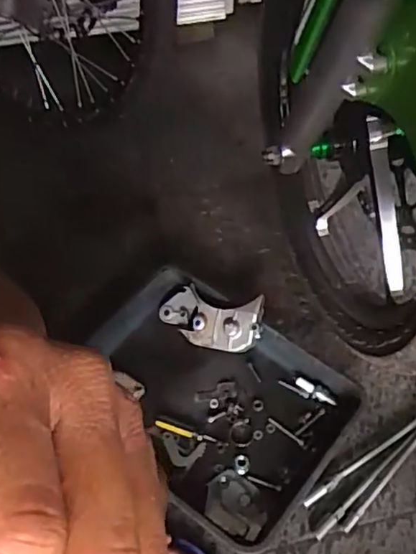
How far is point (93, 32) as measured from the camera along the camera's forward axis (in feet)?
3.092

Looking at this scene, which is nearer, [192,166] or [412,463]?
[412,463]

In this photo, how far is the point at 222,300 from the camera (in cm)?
82.2

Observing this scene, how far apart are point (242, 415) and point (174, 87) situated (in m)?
0.656

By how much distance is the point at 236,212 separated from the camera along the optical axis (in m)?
0.993

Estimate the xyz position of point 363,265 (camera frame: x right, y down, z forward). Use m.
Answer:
(0.251, -0.018, 0.934)

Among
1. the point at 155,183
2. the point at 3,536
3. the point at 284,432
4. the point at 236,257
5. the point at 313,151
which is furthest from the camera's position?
the point at 155,183

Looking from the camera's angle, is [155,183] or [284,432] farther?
[155,183]

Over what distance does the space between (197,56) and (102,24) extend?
1.099ft

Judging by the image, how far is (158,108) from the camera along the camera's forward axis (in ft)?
3.531

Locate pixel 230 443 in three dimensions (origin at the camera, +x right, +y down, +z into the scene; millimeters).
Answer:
(29, 218, 741)

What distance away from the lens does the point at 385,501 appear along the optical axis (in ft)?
2.311

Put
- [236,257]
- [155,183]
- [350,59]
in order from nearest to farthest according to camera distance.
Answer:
[350,59] → [236,257] → [155,183]

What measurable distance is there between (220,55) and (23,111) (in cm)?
42.9

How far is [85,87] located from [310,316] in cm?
53.7

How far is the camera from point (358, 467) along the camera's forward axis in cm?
72.0

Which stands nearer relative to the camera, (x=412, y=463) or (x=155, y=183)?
(x=412, y=463)

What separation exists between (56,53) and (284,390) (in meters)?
0.759

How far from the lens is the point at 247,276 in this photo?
91.5 cm

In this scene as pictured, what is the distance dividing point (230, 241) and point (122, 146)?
0.883 ft

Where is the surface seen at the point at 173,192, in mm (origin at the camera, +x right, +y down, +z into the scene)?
(-60, -146, 1024)

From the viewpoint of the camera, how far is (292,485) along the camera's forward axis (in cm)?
70.6

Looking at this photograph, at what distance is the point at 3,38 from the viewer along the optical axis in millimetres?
1028
